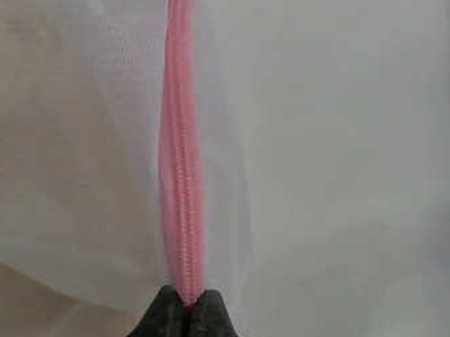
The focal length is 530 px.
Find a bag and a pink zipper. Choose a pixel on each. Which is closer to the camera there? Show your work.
Bag: pixel (15, 155), depth: about 21.2 cm
Pink zipper: pixel (182, 193), depth: about 13.3 cm
Compare the depths: 13.3 < 21.2
Closer to the camera: pink zipper
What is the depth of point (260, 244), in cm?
32.4
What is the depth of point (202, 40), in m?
0.277
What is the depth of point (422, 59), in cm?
41.8
